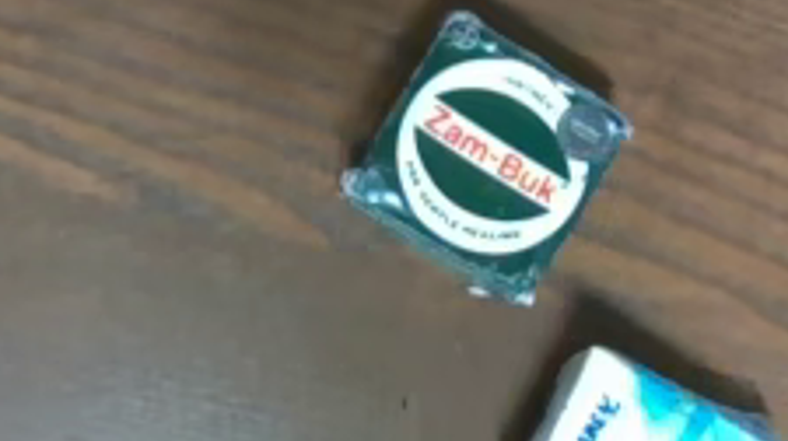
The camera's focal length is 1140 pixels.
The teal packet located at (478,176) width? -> 6.0 cm
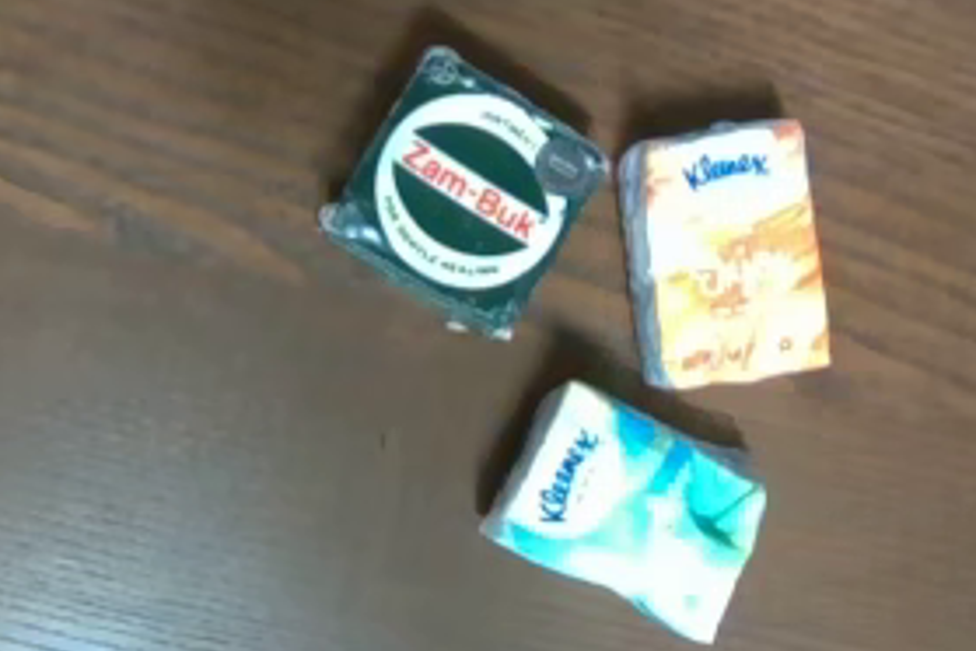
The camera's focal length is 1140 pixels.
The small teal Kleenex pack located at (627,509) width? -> 4.8 cm
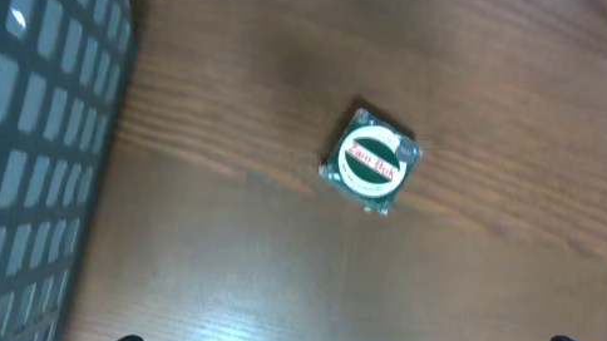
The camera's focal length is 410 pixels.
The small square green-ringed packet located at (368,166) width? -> 6.1 cm
